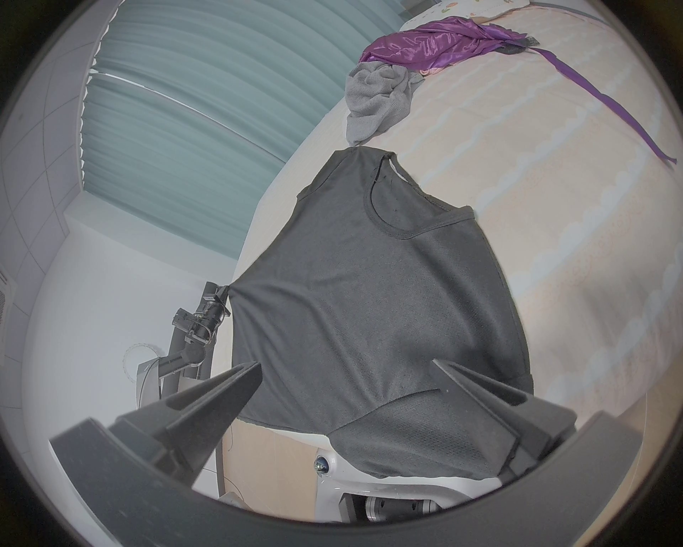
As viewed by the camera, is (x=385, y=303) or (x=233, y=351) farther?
(x=233, y=351)

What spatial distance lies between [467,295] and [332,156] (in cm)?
43.9

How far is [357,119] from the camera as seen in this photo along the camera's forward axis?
0.321 meters

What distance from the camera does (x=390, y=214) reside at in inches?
8.41

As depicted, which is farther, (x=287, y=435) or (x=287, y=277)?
(x=287, y=277)

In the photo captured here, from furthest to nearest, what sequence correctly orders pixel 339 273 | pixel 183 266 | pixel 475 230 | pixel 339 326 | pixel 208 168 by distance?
pixel 183 266
pixel 208 168
pixel 339 273
pixel 339 326
pixel 475 230

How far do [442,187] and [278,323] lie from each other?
327mm

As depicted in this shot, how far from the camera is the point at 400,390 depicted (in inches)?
5.00

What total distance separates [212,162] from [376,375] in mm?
2061

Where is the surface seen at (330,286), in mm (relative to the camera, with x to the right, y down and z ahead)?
(-15, 16, 248)

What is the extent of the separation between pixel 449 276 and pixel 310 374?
0.631 feet

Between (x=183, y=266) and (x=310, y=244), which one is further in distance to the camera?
(x=183, y=266)

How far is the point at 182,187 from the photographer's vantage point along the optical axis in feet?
4.782

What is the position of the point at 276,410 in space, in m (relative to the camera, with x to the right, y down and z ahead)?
(-0.098, 0.207, 0.234)

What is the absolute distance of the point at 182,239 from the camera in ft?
6.496

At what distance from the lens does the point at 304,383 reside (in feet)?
0.696

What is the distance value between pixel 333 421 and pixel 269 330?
228mm

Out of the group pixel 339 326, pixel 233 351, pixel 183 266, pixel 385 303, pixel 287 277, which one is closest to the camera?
pixel 385 303

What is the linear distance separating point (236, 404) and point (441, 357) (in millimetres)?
131

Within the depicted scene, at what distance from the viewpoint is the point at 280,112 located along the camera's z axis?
1111 millimetres

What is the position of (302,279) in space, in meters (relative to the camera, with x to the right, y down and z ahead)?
(-0.066, 0.008, 0.312)

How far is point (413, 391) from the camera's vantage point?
12.0 centimetres

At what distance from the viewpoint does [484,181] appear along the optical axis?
0.135m
